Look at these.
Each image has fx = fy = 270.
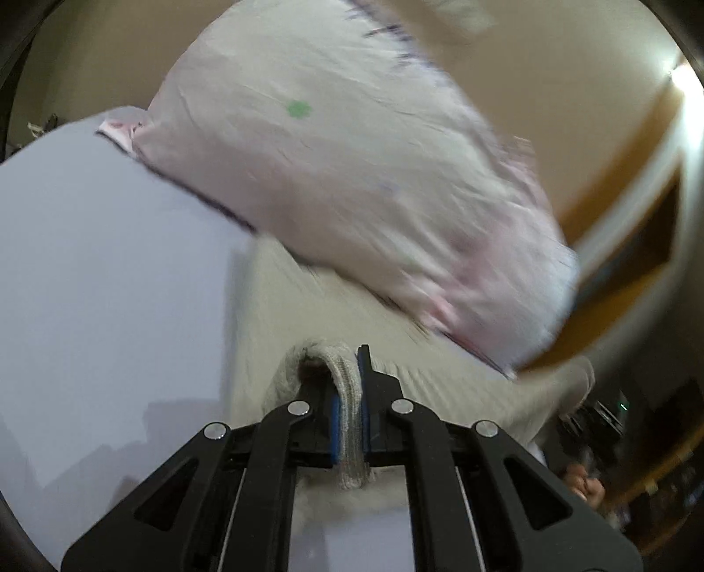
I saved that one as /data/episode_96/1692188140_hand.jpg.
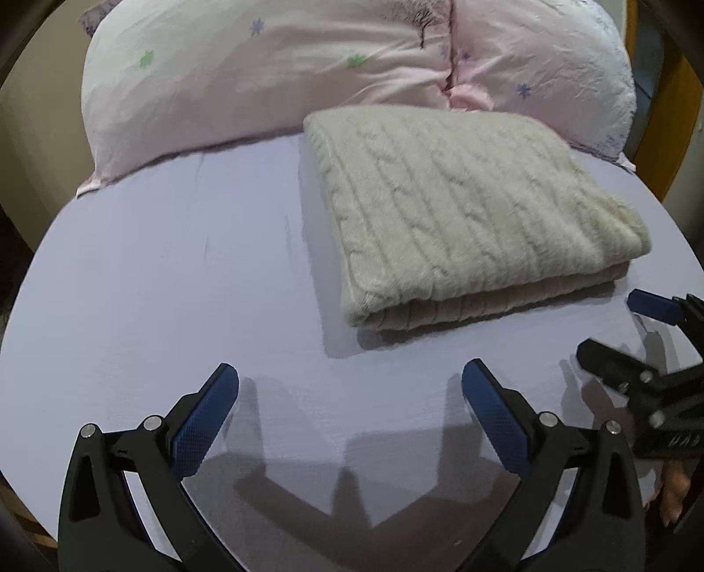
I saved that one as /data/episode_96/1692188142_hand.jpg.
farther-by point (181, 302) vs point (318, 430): 3.6 cm
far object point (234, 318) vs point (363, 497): point (234, 318)
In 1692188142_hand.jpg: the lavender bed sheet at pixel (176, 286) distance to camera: 14.3 cm
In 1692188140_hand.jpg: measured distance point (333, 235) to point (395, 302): 15.5 cm
